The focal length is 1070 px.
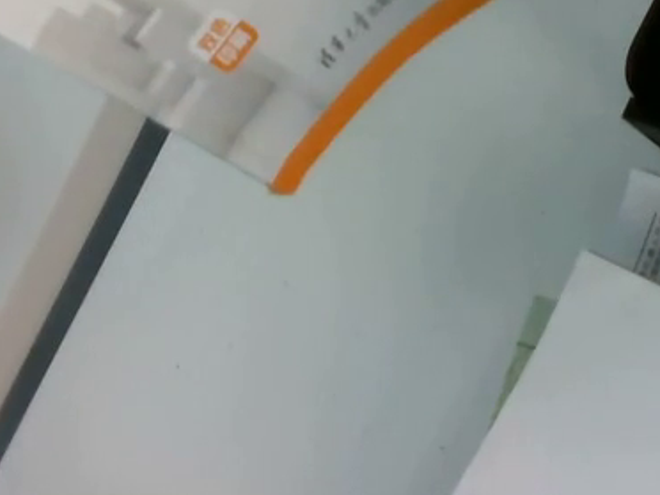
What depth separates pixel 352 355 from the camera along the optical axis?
485 millimetres

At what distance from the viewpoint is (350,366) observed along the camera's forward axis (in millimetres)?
484

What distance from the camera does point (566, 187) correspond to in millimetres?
430

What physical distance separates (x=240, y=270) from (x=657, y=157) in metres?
0.235

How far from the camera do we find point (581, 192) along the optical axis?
0.425m

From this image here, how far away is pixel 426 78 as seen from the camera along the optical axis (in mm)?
509

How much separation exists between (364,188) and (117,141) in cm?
28.1

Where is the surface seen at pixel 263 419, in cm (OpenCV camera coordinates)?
(-3.1, 8.1, 51.2)

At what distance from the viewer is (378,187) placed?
50.8 centimetres

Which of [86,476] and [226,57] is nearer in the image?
[226,57]

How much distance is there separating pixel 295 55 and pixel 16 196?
53.7 centimetres

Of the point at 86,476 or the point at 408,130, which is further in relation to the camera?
the point at 86,476

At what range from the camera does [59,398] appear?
0.634 meters

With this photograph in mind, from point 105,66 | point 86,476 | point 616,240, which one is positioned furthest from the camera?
point 86,476

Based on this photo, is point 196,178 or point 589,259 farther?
point 196,178

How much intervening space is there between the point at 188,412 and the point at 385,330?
129mm

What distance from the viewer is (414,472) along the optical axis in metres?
0.439

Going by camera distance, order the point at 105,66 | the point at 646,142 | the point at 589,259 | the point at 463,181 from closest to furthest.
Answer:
1. the point at 105,66
2. the point at 589,259
3. the point at 646,142
4. the point at 463,181

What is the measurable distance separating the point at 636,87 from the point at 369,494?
0.221 metres

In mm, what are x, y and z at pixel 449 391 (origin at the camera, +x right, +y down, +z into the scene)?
(49, 59, 440)

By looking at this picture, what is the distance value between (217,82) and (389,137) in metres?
0.249

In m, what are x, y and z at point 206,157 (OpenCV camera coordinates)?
(-0.069, -0.051, 0.611)

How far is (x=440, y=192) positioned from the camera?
479 millimetres
